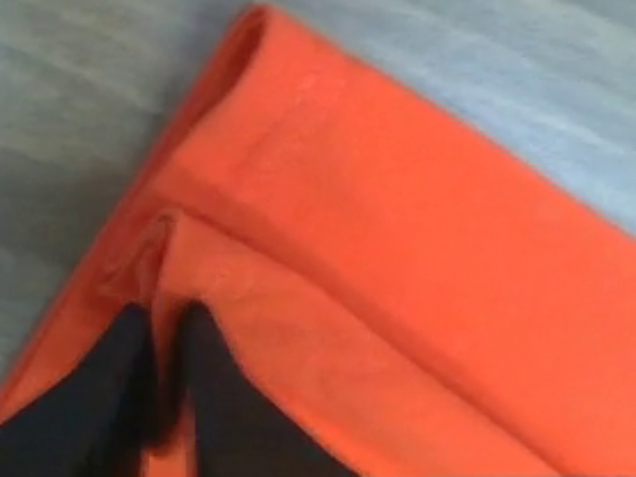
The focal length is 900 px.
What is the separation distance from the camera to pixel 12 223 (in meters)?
0.160

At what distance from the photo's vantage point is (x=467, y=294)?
7.44 inches

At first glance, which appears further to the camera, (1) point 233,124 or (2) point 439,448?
(2) point 439,448

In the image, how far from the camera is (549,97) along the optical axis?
0.607ft

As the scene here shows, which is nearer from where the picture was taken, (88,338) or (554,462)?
(88,338)

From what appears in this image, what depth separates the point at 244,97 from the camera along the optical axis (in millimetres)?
162

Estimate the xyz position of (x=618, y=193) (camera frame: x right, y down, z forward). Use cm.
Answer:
(6.2, -0.9, 19.6)

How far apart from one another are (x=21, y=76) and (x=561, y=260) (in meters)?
0.114

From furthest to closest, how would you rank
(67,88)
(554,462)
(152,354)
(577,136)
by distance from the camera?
(554,462) → (577,136) → (67,88) → (152,354)

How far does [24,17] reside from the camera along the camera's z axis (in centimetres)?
15.0

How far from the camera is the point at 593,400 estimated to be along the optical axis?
0.207 meters

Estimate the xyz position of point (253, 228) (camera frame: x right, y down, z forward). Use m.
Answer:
(-0.013, -0.002, 0.171)

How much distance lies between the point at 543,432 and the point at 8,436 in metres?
0.145

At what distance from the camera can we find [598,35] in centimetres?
18.4

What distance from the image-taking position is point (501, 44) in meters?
0.179

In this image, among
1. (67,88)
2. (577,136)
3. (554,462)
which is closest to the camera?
(67,88)

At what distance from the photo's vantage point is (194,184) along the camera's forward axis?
16.4cm

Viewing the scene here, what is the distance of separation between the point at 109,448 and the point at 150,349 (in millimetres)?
39

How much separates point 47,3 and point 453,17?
76 millimetres

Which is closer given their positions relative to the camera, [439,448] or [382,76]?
[382,76]

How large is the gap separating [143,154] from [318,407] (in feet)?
0.210

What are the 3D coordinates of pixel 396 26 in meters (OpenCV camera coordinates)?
(0.014, -0.040, 0.171)

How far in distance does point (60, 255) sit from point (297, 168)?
0.047 m
